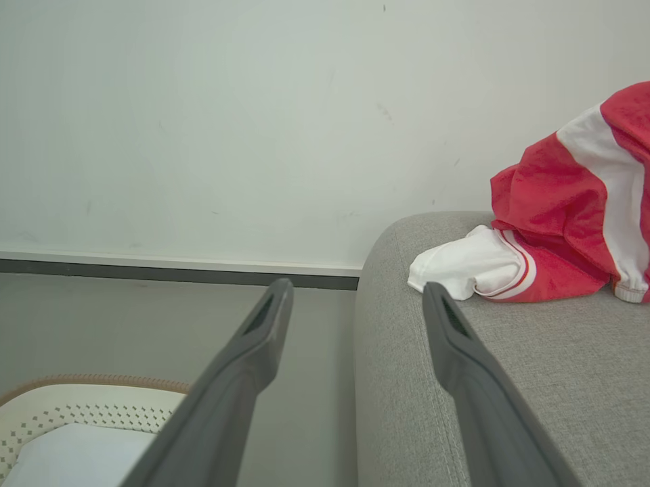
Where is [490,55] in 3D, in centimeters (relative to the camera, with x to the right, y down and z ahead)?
(29.5, -33.9, 57.9)

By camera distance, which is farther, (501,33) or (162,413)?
(501,33)

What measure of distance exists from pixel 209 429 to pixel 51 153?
897mm

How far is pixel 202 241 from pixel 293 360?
1.201ft

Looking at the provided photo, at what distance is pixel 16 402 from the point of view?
0.426 meters

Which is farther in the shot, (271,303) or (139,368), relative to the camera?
(139,368)

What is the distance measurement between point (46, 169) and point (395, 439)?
0.883m

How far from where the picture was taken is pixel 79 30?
0.620 m

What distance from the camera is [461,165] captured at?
0.680 m

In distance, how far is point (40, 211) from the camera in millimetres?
808

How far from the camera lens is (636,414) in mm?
177

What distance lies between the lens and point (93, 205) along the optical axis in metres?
0.791

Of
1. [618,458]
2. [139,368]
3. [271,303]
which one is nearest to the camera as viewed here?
[271,303]

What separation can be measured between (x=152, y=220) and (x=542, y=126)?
865mm

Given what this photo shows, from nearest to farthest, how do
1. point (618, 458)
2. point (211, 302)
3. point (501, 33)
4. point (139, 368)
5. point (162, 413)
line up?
point (618, 458) → point (162, 413) → point (501, 33) → point (139, 368) → point (211, 302)

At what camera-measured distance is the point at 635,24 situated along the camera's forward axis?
1.716 ft

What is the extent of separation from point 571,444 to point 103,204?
3.003 ft

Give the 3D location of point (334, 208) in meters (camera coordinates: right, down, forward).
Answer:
(0.020, -0.079, 0.754)

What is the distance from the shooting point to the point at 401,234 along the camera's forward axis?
0.445 m

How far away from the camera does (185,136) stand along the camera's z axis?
27.54 inches

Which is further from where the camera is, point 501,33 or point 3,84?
point 3,84

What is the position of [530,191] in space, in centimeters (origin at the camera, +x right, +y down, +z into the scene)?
(19.4, -5.0, 29.7)

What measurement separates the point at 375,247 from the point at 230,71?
16.68 inches
